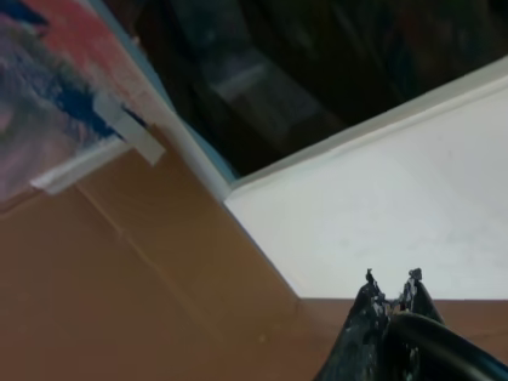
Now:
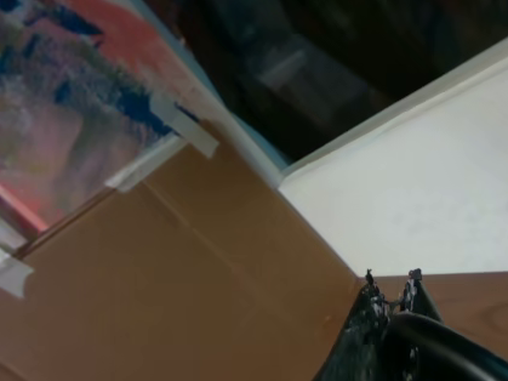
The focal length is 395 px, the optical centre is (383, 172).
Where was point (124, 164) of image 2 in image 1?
[55, 164]
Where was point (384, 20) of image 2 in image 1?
[348, 45]
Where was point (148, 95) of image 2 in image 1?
[93, 93]
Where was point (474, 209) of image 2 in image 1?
[418, 236]
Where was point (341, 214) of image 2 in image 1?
[287, 232]
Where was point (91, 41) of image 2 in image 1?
[34, 31]
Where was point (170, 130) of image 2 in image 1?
[112, 132]
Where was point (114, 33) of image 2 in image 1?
[61, 25]
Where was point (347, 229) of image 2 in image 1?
[292, 248]
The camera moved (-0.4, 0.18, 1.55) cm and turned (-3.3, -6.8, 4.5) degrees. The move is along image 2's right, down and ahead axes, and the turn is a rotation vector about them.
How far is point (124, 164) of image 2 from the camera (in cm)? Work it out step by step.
In image 1: (55, 164)
Lens distortion: small
Without the rotation = (55, 164) rotated by (3.3, 6.8, -4.5) degrees = (127, 165)
Parallax in x = 127 - 124 = 3 px, too small to triangulate
Depth ≈ 87.5 cm
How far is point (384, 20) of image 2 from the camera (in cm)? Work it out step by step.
In image 1: (348, 45)
Lens distortion: small
Without the rotation = (348, 45) rotated by (3.3, 6.8, -4.5) degrees = (384, 21)
Parallax in y = 21 - 20 = 1 px, too small to triangulate
Depth ≈ 143.8 cm
